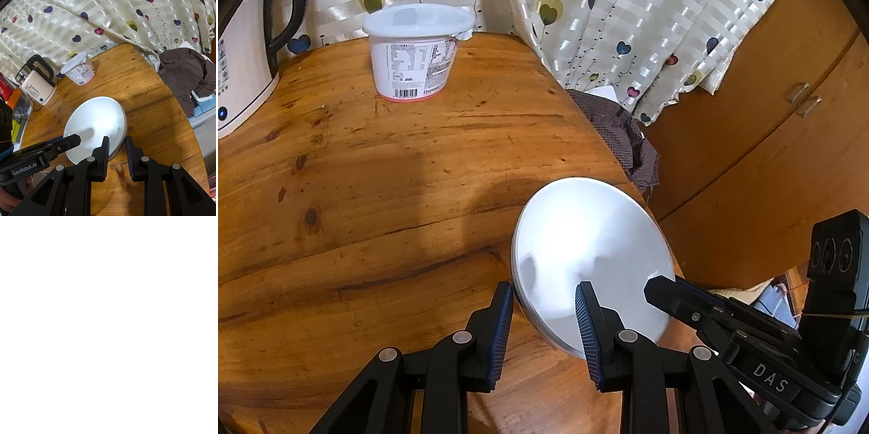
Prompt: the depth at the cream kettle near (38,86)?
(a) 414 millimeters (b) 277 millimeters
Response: a

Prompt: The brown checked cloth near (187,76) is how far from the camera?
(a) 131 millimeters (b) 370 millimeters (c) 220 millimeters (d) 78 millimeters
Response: b

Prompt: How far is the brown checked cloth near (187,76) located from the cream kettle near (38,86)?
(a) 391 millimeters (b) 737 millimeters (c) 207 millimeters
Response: b

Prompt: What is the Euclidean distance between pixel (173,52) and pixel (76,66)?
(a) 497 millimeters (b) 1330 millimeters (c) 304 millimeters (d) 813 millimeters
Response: a

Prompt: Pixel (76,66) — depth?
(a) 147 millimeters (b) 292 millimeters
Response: b

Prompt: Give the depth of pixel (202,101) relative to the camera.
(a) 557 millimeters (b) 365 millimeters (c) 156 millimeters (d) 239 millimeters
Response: b

